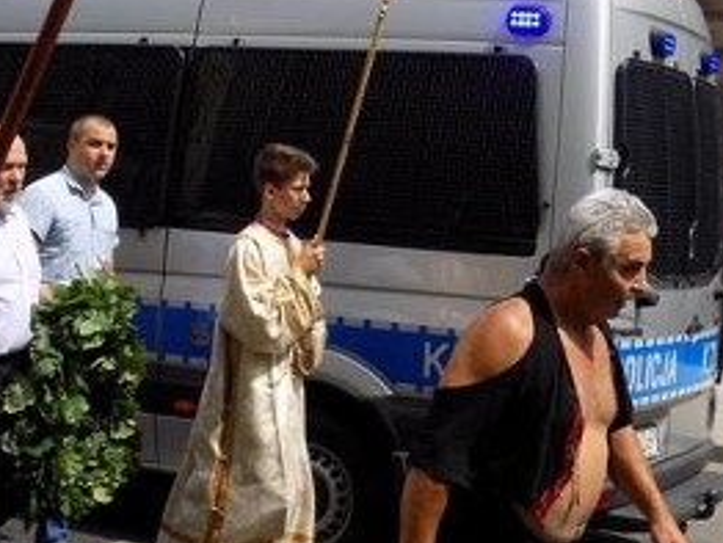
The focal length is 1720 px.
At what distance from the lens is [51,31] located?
348 centimetres

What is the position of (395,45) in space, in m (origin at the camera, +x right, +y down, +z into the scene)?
(0.14, -0.93, 7.02)

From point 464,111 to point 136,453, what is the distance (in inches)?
73.6

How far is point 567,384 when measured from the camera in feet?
12.6

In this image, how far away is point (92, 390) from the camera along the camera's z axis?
620 centimetres

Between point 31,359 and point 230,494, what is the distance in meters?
0.86

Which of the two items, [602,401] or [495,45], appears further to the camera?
[495,45]

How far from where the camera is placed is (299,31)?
23.7ft

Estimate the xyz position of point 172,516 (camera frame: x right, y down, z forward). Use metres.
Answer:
(-0.65, 0.84, 5.93)

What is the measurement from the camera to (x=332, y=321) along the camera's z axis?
704 centimetres

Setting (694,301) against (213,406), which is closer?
(213,406)

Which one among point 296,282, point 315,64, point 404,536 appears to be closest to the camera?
point 404,536

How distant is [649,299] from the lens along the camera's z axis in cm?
517

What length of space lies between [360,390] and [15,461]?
151cm

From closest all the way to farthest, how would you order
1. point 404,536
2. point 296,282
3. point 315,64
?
1. point 404,536
2. point 296,282
3. point 315,64

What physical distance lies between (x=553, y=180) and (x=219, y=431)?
5.59 feet

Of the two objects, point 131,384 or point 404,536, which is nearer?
point 404,536

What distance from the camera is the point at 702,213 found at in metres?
7.54

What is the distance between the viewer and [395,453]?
22.4ft

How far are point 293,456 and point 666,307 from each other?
1.98m

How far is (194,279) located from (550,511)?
3.74 m

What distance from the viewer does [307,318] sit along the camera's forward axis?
5.87m

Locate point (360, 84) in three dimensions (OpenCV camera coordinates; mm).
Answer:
(-5, -728, 6643)
